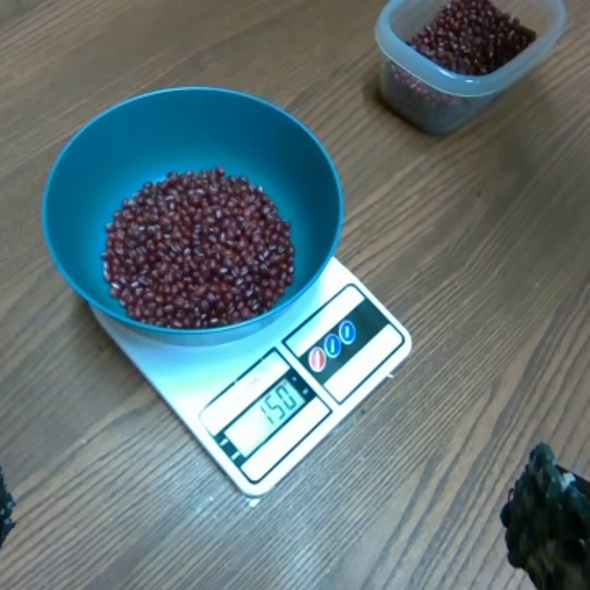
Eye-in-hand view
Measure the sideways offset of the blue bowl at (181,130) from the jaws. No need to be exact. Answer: That's 6 centimetres to the left.
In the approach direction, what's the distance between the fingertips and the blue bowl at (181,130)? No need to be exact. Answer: The blue bowl at (181,130) is 30 centimetres ahead.
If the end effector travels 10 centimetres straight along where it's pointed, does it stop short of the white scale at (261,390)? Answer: yes
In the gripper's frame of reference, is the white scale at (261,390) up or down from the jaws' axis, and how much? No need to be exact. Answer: Move 13 centimetres down.
